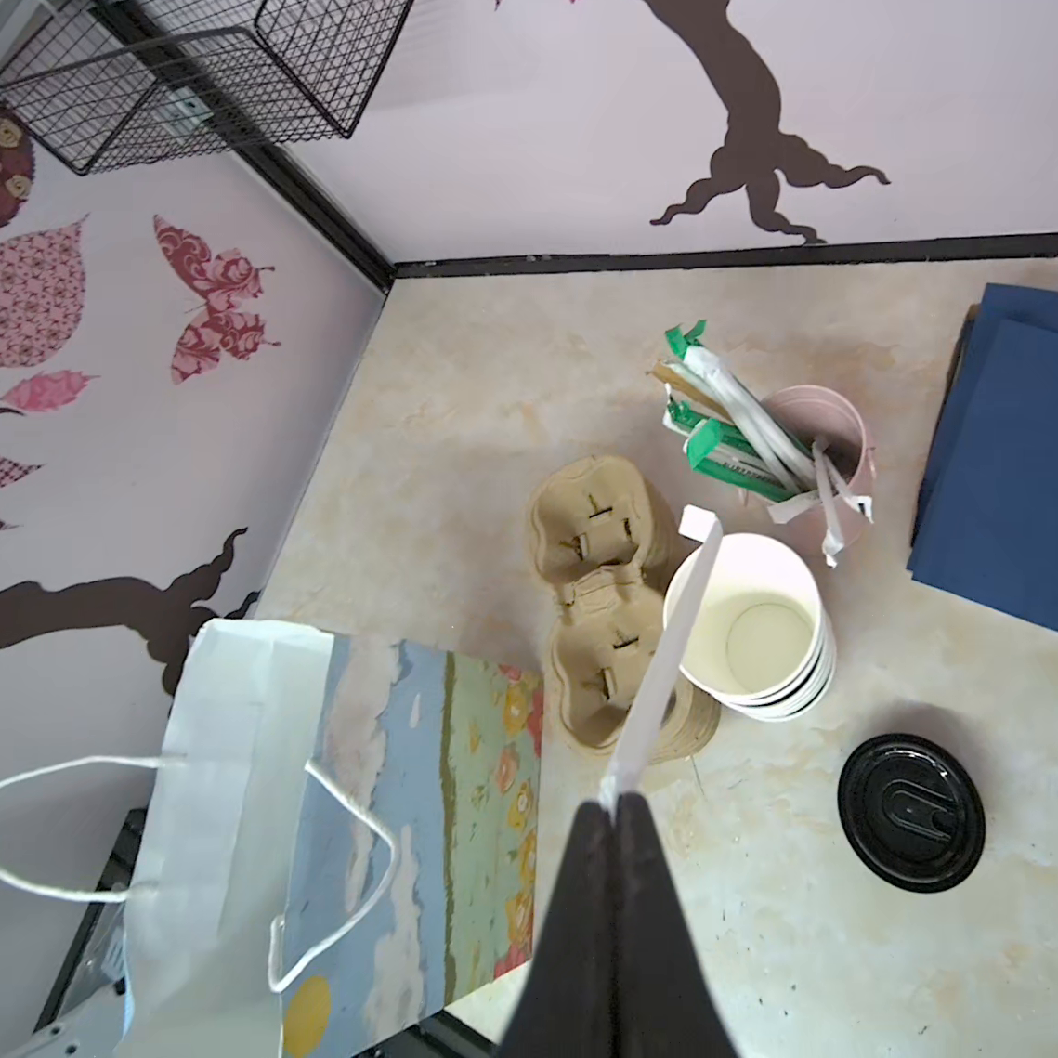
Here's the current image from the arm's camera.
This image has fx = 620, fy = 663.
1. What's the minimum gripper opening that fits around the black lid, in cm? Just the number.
8.8
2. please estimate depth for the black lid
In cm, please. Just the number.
43.5
